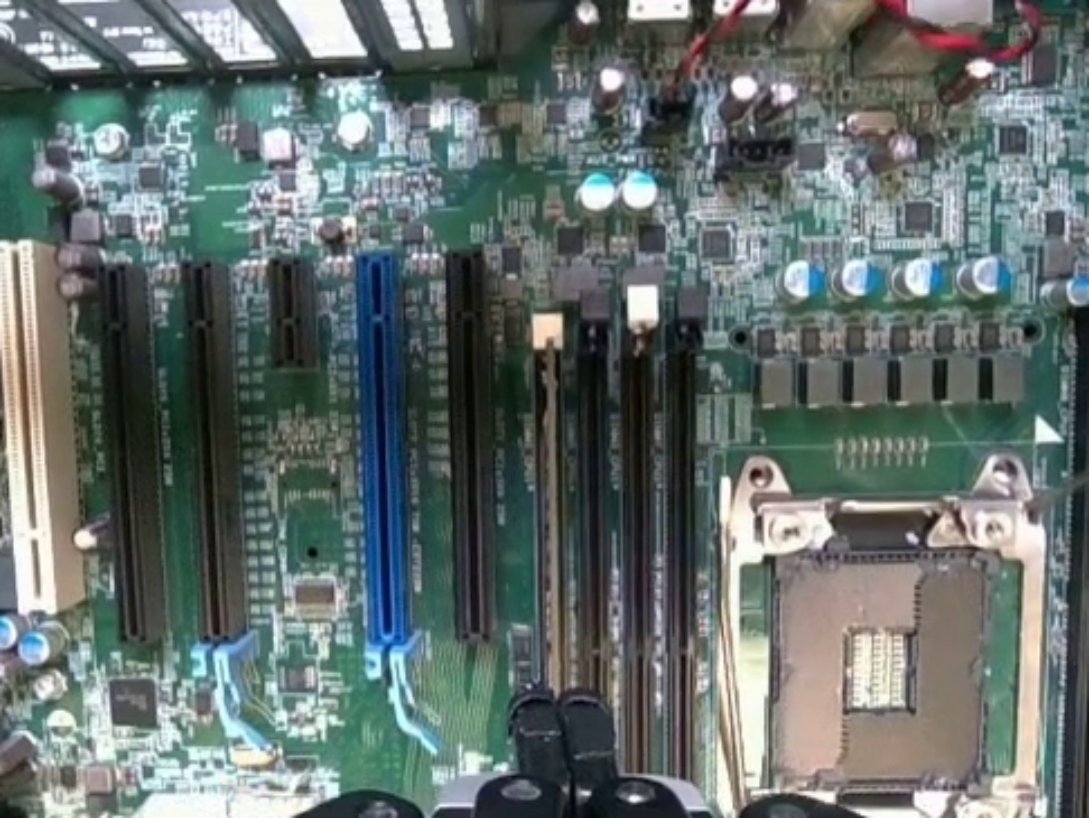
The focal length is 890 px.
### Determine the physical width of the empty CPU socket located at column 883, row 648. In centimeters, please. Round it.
Something like 5 cm.

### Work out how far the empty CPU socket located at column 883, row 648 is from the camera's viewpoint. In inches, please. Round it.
8 in.

